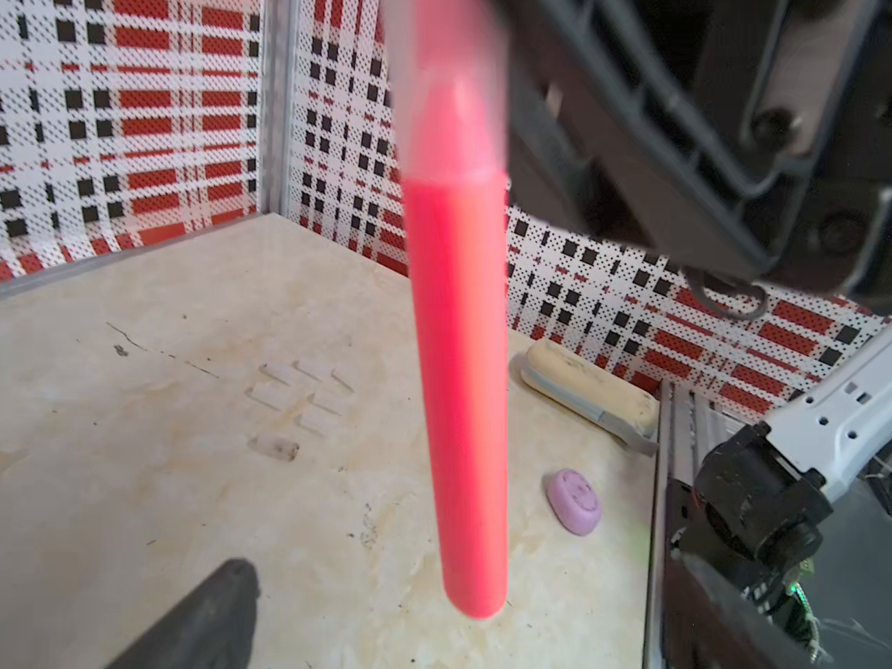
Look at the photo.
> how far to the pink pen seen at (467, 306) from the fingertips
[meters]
I'd put it at 0.059 meters.
